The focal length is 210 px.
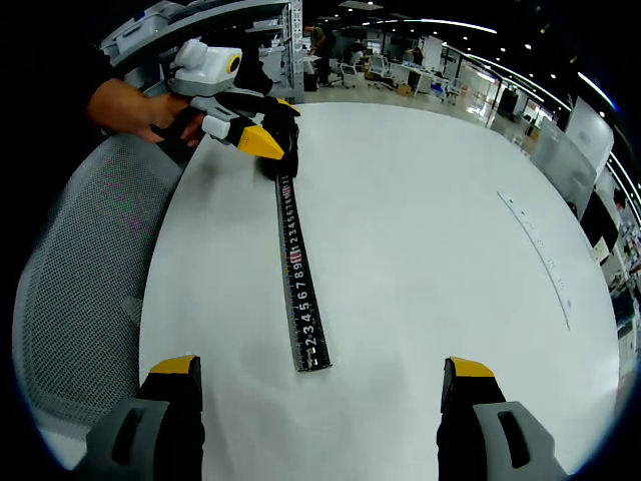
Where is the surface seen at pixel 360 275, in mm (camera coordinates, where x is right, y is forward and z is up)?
(33, 194, -19)

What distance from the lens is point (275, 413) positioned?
0.424ft

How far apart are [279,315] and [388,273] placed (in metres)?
0.106

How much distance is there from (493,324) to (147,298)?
1.247ft

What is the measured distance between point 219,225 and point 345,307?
0.556 feet

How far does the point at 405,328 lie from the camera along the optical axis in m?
0.166

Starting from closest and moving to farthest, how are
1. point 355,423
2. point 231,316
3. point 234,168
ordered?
1. point 355,423
2. point 231,316
3. point 234,168

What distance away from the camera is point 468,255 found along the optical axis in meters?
0.205

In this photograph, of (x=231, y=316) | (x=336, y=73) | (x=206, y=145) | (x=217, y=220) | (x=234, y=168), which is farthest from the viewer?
(x=336, y=73)

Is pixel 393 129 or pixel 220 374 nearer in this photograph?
pixel 220 374

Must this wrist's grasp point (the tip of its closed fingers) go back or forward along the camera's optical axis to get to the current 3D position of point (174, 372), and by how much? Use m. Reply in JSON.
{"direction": "back", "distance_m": 0.050}

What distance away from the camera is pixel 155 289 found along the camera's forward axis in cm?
18.4

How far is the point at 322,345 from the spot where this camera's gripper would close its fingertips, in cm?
2.4

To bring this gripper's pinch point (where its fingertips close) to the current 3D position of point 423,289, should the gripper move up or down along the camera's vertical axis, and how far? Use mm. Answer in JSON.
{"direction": "up", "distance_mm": 29}

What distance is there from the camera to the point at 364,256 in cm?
20.5

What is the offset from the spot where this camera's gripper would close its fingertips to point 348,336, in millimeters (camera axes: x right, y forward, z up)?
(15, 39, -5)

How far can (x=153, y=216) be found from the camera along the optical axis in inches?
10.17

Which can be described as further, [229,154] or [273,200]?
[229,154]

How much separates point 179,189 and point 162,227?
8.0 cm

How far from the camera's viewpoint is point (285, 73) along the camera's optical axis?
92.5cm

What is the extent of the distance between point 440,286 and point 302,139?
12.18 inches

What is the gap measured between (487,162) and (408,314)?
40.6 centimetres

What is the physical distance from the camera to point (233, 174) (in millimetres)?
281

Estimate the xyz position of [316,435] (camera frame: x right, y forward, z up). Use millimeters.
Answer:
(-6, 120, -140)

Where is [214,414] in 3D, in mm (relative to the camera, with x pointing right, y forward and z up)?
(-92, 123, -135)

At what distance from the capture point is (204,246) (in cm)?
21.3
